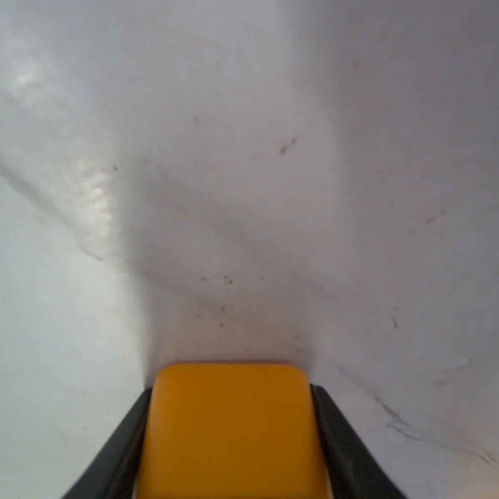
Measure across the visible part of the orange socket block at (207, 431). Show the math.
Real size: about 4.6 cm
Opposite edges: (146, 431), (317, 431)
Apparent size = 317 - 146 = 171 px
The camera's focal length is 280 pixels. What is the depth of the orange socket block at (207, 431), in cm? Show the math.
Depth = focal length * real size / apparent size = 280 * 4.6 / 171 = 7.5 cm
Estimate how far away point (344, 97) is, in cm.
4.9
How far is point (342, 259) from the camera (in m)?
0.068
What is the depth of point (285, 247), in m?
0.065
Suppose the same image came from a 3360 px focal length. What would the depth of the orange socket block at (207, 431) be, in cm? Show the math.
Depth = focal length * real size / apparent size = 3360 * 4.6 / 171 = 90.4 cm
